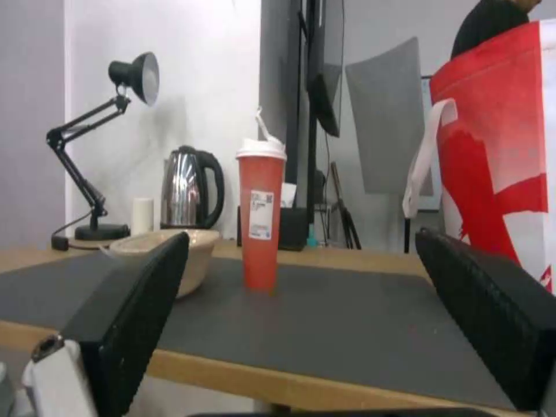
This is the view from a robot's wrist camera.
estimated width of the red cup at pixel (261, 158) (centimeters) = 6.7
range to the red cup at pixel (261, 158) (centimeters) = 45.6
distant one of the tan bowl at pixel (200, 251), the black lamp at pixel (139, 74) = black lamp
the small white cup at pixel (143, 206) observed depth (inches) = 34.3
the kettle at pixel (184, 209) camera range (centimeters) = 88.9
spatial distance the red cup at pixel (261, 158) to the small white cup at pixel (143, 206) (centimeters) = 57.6
